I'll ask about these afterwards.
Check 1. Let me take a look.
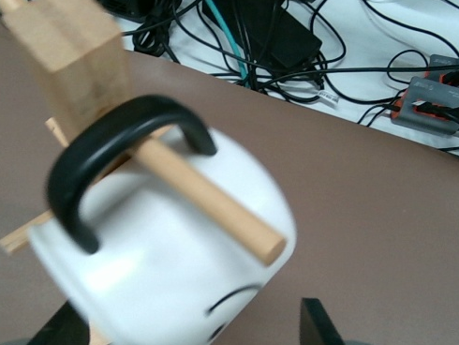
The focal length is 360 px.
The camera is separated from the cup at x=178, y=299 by 12.5 centimetres.
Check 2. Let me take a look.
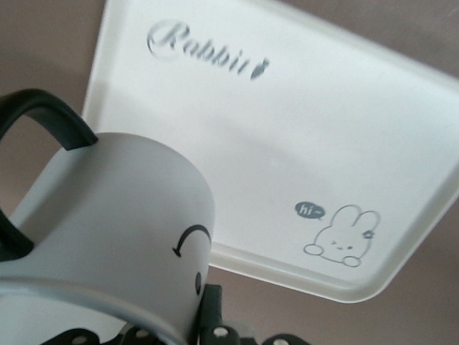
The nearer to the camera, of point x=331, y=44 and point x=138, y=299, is point x=138, y=299.
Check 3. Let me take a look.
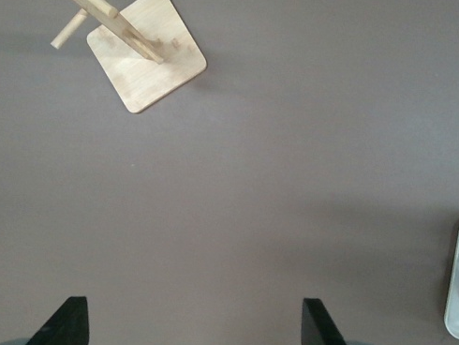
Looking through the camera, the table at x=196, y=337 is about 66.4 centimetres away.
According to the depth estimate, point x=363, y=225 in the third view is 63.1 centimetres from the camera.
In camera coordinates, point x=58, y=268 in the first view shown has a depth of 12.0 centimetres.
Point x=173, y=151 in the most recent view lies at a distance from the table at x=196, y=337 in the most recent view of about 34.6 centimetres.
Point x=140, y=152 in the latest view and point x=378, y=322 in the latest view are 51.7 centimetres apart.
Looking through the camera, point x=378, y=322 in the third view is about 64.0 centimetres away.
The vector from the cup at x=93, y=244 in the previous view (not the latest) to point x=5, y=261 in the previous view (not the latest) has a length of 2.5 centimetres.
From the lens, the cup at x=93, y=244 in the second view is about 11.0 centimetres away.
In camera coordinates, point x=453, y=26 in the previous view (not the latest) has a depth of 25.7 centimetres.
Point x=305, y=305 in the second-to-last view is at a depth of 37.0 centimetres.
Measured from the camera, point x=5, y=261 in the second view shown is 10.2 centimetres away.
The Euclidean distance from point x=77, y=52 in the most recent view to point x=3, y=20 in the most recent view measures 15.1 centimetres.
